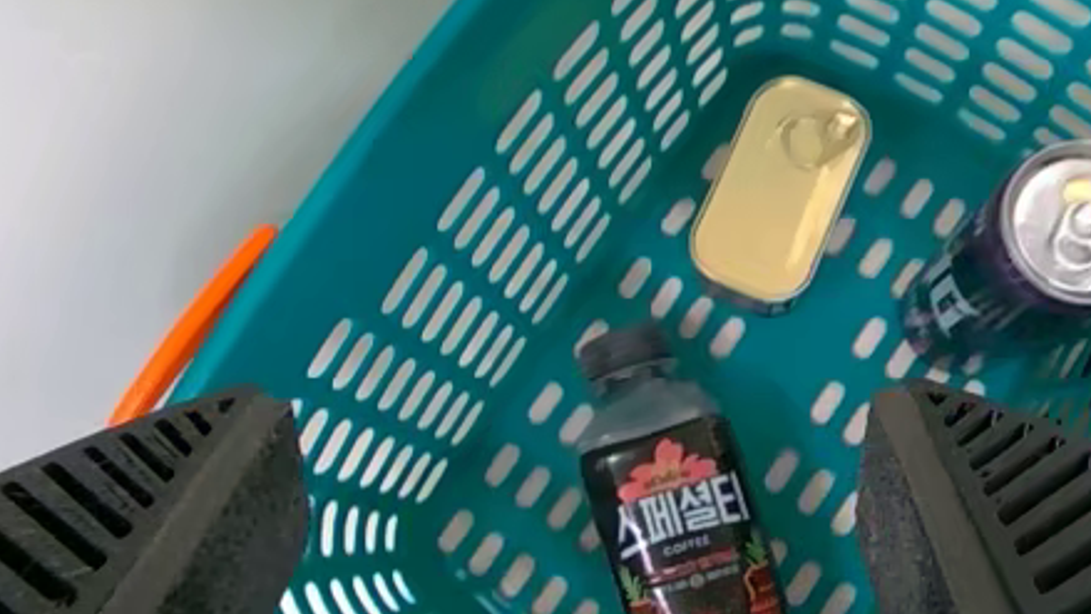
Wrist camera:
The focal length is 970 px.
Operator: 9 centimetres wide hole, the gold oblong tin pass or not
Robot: yes
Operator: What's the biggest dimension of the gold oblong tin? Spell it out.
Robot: ten centimetres
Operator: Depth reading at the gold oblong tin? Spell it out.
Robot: forty-three centimetres
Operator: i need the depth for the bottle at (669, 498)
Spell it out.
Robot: thirty-eight centimetres
